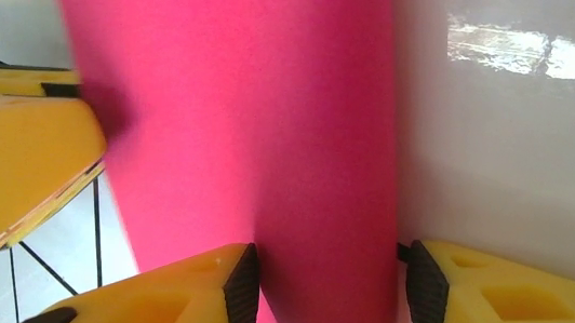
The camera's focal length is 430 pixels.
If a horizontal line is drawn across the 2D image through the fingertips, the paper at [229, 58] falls above it.
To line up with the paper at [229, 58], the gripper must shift left.
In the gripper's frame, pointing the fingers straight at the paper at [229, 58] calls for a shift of 2.3 cm left and 4.1 cm up.
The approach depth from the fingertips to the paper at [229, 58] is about 1.8 cm.
